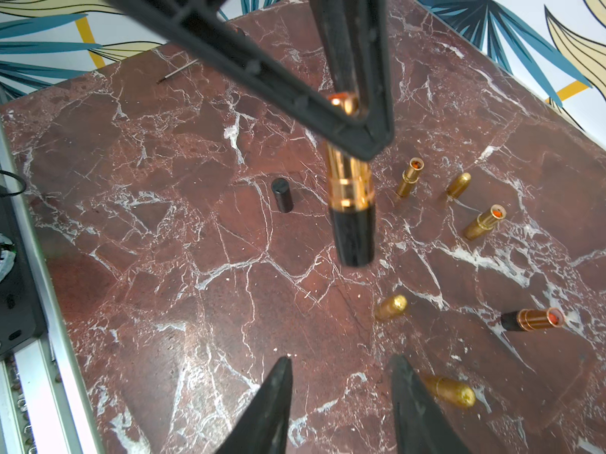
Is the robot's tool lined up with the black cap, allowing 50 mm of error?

No.

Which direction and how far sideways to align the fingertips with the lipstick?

About 3 mm to the right, I think.

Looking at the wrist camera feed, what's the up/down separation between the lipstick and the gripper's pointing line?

Target offset 57 mm up.

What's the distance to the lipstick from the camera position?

97 mm.

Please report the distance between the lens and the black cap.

Depth: 293 mm.

